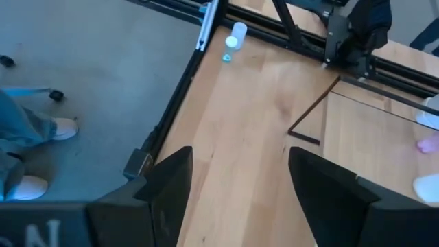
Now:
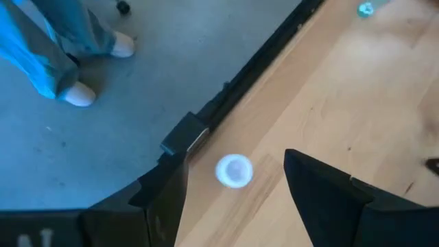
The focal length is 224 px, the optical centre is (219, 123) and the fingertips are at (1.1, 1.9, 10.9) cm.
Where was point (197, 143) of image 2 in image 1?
[145, 165]
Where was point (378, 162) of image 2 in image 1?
[262, 141]
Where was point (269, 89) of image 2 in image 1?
[184, 120]
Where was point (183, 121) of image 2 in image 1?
[134, 154]
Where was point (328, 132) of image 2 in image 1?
[228, 134]
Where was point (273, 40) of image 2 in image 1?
[177, 91]
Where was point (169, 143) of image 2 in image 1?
[130, 169]
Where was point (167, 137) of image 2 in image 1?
[128, 167]
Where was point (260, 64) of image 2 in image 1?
[174, 108]
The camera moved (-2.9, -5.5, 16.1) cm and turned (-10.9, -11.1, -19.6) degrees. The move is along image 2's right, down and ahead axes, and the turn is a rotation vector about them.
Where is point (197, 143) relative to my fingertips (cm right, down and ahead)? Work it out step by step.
Same point in image 1: (145, 165)
Lens distortion: small
Corrected for the turn = (145, 165) rotated by (10.9, 11.1, 19.6) degrees = (188, 103)
Disparity in y = 103 − 143 = -40 px
Pixels from centre = 103 − 123 = -20 px
Depth = (focal length × move down − pixels from centre × move ahead) ÷ disparity = (224 × (-5.5) − (-20) × 16.1) ÷ (-40) = (-1232 − (-322)) ÷ (-40) = -910 ÷ (-40) = 22.8 cm
Right of the camera = (x − centre x) × depth ÷ focal length = (197 − 219) × 22.8 ÷ 224 = -2.2 cm
Down from the camera = (y − centre y) × depth ÷ focal length = (143 − 123) × 22.8 ÷ 224 = 2.0 cm
Offset = (right, down, depth) − fingertips = (-2.2, 2.0, 22.8) − (1.1, 1.9, 10.9) = (-3.3, 0.1, 11.9) cm
Would closing now pinch that exact spot? no
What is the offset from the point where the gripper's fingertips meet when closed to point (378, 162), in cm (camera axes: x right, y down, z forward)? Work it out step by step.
Same point in image 1: (262, 141)
Lens distortion: small
Corrected for the turn = (262, 141) rotated by (10.9, 11.1, 19.6) degrees = (307, 121)
Disparity in x = 307 − 378 = -71 px
Pixels from centre = 307 − 219 = 88 px
Depth = (focal length × move right − pixels from centre × move ahead) ÷ disparity = (224 × (-2.9) − 88 × 16.1) ÷ (-71) = (-649.6 − 1416.8) ÷ (-71) = -2066.4 ÷ (-71) = 29.1 cm
Right of the camera ≈ 21.0 cm
Down from the camera ≈ 5.1 cm
Offset = (right, down, depth) − fingertips = (21.0, 5.1, 29.1) − (1.1, 1.9, 10.9) = (19.9, 3.2, 18.2) cm
Would closing now pinch that exact spot? no
